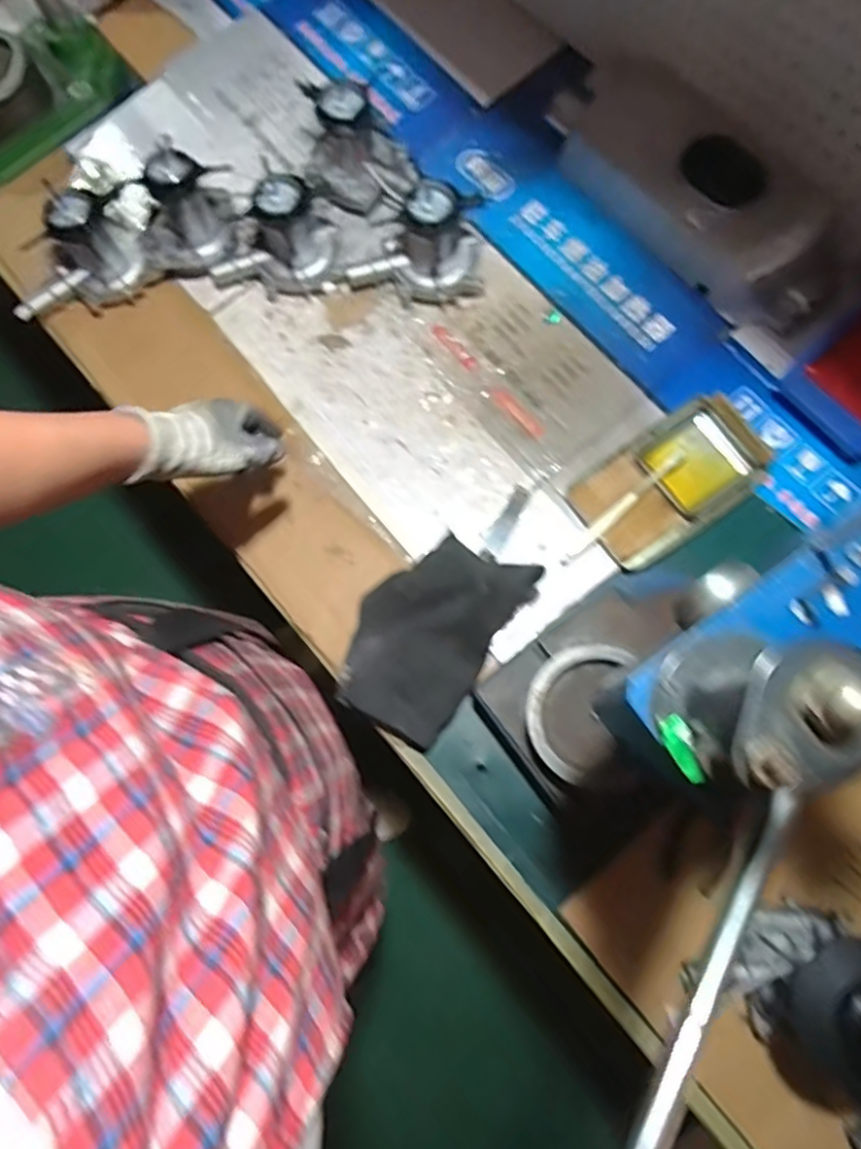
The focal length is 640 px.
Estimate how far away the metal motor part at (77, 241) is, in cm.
74.8
